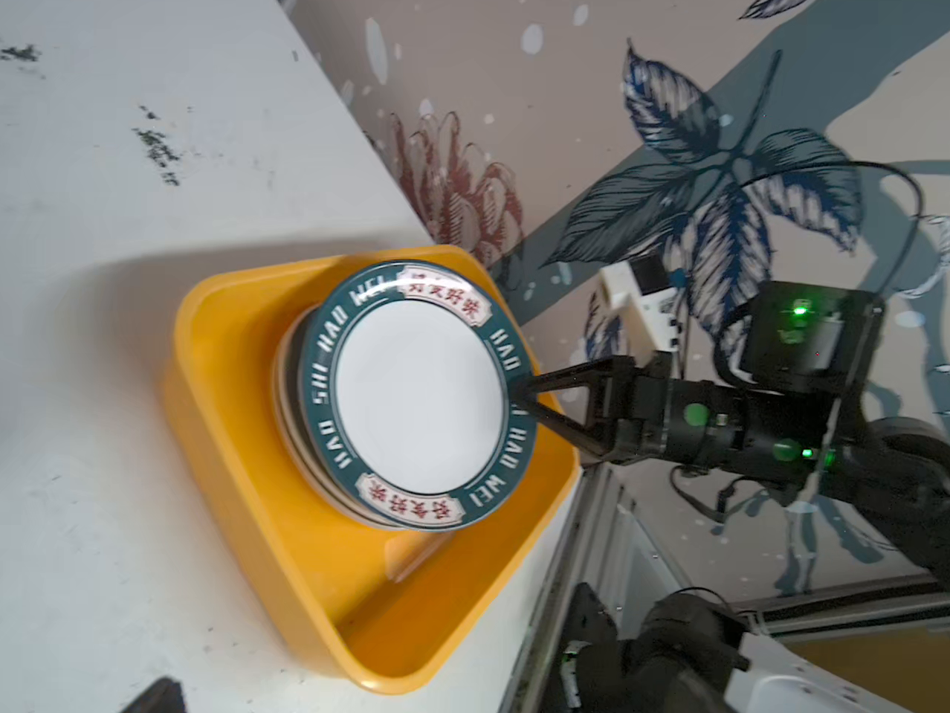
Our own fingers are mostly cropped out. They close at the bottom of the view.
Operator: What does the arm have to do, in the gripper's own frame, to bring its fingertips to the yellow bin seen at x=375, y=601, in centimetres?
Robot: left: 3.2 cm, down: 18.7 cm and forward: 20.5 cm
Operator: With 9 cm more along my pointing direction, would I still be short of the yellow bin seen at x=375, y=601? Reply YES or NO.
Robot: YES
